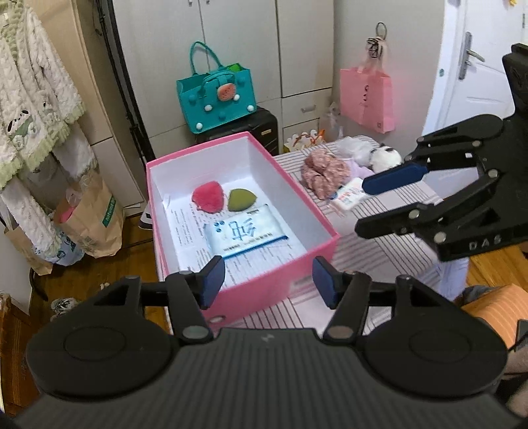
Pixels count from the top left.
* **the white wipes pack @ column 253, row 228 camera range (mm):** 417
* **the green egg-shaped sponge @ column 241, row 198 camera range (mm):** 449
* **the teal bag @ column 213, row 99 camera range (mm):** 879
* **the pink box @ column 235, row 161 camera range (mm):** 497
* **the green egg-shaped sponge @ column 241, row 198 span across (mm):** 52
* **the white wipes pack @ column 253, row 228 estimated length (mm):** 124
